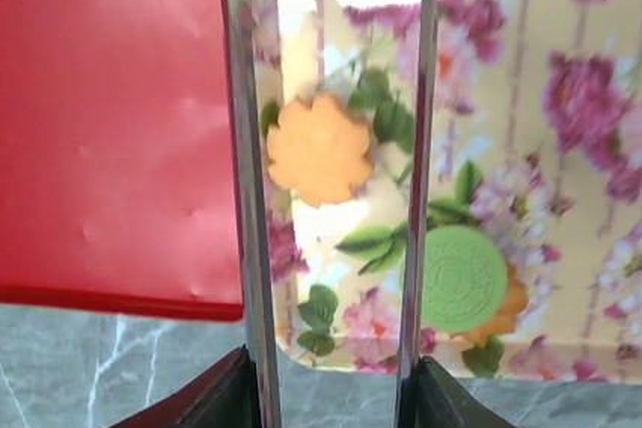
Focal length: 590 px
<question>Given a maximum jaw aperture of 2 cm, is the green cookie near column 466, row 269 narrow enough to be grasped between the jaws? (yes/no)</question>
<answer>no</answer>
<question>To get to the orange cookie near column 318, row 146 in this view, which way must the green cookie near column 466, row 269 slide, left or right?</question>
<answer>left</answer>
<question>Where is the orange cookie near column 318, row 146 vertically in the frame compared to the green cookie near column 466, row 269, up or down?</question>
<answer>up</answer>
